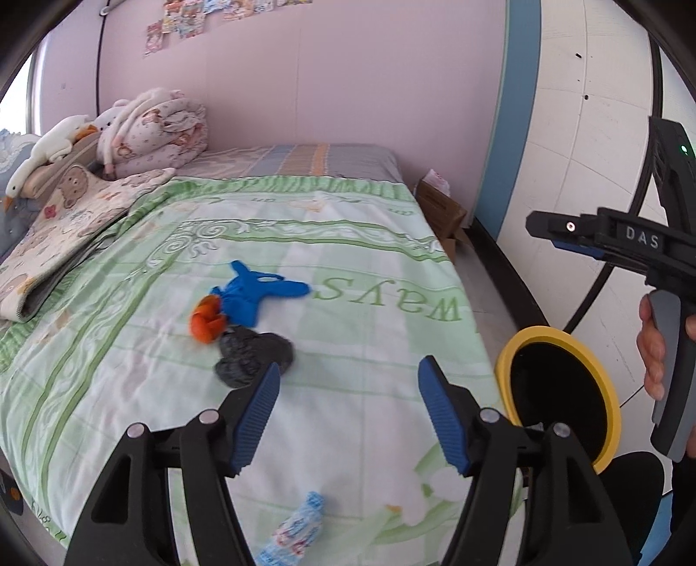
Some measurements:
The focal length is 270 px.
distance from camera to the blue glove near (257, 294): 34.3 cm
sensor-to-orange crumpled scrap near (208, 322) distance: 29.4 cm
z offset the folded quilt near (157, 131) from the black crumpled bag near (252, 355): 61.8 cm
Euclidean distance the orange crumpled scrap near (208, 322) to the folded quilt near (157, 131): 125.6 cm
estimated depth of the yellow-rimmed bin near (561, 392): 37.1 cm
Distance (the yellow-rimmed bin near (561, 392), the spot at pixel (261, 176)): 105.1 cm
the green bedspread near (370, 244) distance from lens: 50.3 cm
